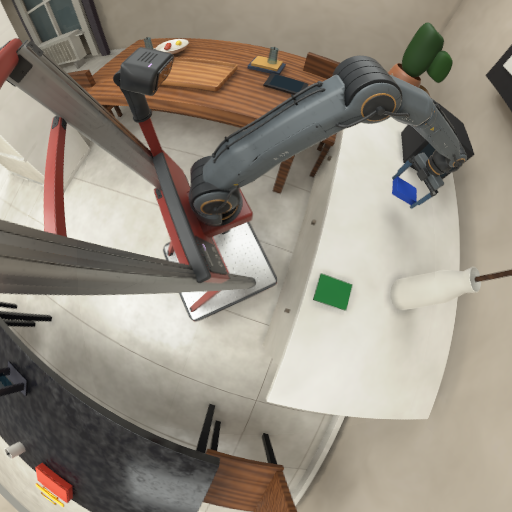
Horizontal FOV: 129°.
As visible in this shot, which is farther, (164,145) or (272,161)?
(164,145)

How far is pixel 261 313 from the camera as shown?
1.53 metres

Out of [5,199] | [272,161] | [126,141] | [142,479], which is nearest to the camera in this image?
[272,161]

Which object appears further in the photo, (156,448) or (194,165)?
(156,448)

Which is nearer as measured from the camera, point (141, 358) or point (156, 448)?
point (156, 448)

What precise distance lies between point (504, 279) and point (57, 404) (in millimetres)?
2058

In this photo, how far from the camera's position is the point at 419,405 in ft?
2.04

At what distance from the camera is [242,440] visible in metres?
1.28

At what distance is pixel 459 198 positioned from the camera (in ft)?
3.16

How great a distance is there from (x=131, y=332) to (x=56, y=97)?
1.54 m

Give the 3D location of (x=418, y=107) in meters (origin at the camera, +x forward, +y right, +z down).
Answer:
(0.279, 0.298, -0.272)

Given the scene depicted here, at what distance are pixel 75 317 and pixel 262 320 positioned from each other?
1.50m

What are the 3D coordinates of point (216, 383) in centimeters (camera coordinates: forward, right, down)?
(138.3, -27.1, 87.6)

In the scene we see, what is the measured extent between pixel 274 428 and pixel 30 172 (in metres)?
3.10

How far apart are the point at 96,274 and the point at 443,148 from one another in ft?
2.41

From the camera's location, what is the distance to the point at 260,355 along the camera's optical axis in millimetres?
1459

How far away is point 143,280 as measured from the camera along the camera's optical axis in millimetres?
317

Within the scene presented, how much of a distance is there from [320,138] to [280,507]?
1.40 metres

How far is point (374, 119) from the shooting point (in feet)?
1.00

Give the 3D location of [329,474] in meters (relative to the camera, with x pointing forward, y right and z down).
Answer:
(1.053, 0.536, 1.595)

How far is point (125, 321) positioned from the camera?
1.42 m

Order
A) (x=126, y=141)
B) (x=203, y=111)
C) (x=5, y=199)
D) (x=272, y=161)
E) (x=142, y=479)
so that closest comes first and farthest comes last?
(x=272, y=161)
(x=126, y=141)
(x=142, y=479)
(x=203, y=111)
(x=5, y=199)

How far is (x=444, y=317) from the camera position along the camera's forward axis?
28.42 inches
